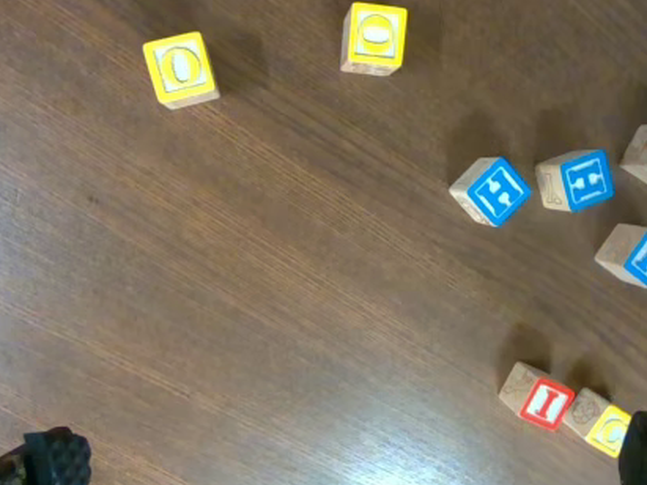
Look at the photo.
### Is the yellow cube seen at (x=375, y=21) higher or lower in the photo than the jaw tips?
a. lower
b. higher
b.

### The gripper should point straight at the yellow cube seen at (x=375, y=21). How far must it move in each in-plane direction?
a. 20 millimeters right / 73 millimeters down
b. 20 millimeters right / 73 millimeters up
b.

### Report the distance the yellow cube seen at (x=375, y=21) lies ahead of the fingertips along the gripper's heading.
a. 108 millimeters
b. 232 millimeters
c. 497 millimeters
b.

